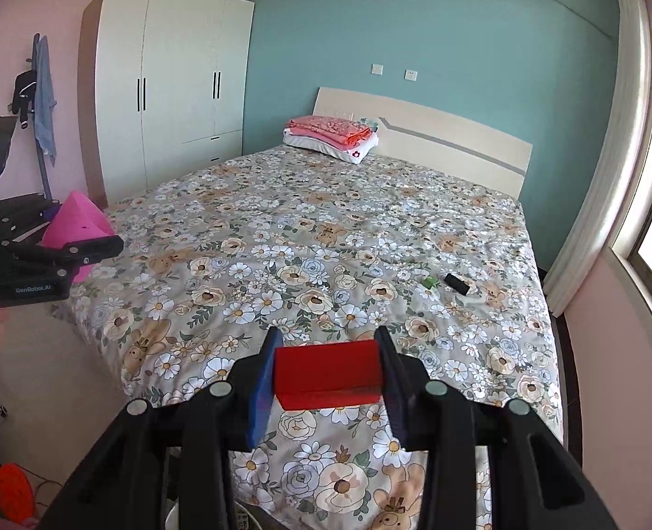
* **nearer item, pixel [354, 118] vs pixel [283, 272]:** Pixel [283, 272]
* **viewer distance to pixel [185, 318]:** 60 centimeters
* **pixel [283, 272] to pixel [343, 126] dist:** 148 centimeters
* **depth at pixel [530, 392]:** 51 centimeters
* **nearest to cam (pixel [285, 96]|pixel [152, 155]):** Pixel [152, 155]
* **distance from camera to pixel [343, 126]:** 185 centimeters
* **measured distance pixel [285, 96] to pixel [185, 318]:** 243 centimeters
